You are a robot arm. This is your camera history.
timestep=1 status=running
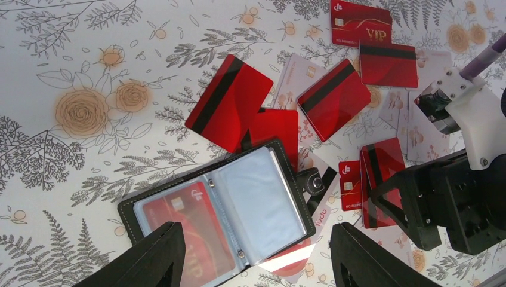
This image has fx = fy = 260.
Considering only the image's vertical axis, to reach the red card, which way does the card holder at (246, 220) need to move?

Up

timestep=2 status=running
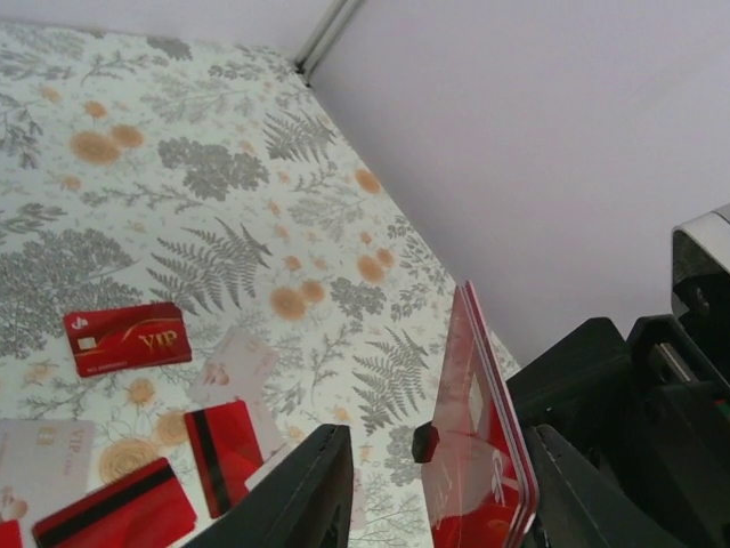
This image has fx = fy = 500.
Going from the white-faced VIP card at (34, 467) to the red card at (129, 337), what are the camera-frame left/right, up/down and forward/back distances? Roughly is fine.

Right 13 mm, up 74 mm, forward 82 mm

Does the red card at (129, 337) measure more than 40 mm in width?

Yes

